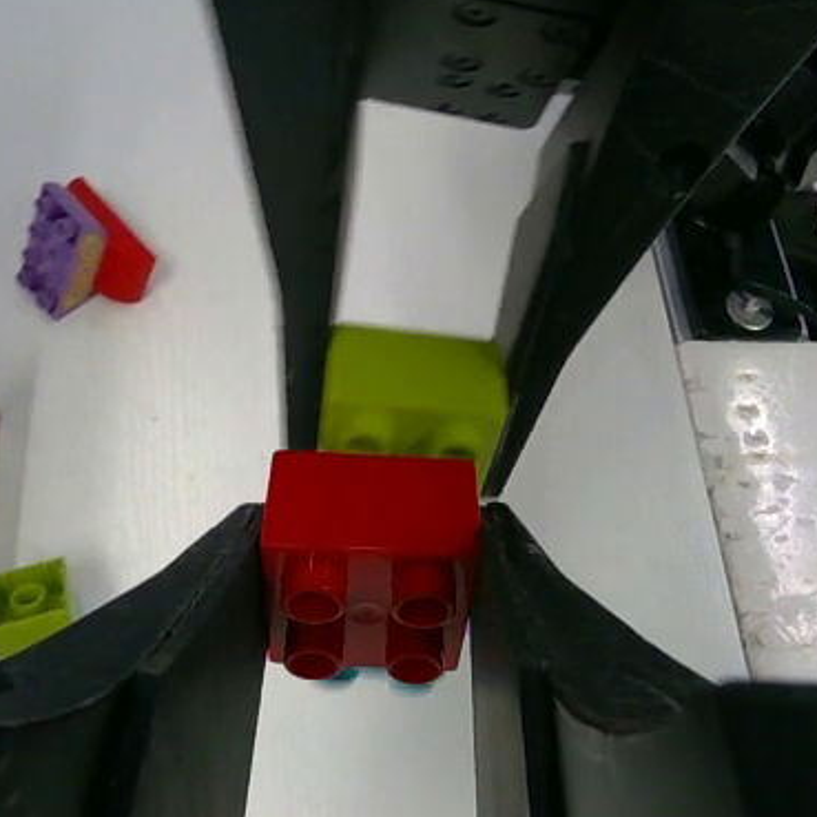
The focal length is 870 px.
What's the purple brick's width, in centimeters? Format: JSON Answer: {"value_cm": 3.6}
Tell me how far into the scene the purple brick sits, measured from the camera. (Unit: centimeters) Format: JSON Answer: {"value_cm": 40.5}
